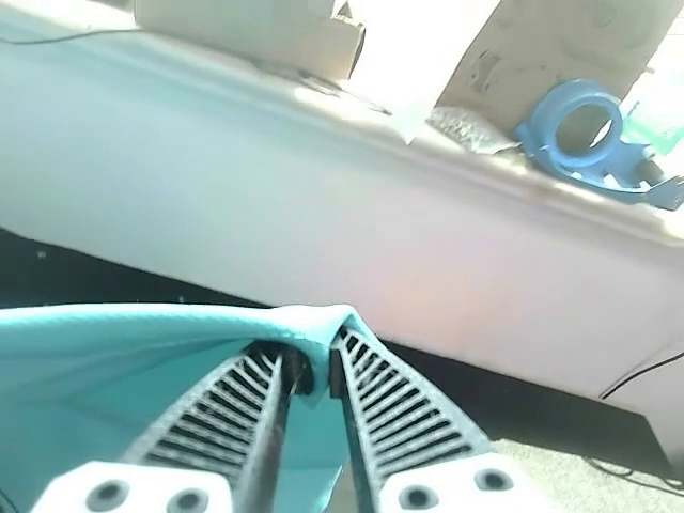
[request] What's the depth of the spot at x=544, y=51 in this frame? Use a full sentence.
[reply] From the viewpoint of this photo, the spot at x=544, y=51 is 45.4 centimetres away.
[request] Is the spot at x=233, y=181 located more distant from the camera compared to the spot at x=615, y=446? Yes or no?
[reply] no
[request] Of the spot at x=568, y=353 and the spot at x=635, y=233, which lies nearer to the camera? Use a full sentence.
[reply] Of the spot at x=635, y=233 and the spot at x=568, y=353, the one nearer the lens is the spot at x=635, y=233.
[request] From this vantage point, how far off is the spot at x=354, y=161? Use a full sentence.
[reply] The camera is separated from the spot at x=354, y=161 by 45.7 centimetres.
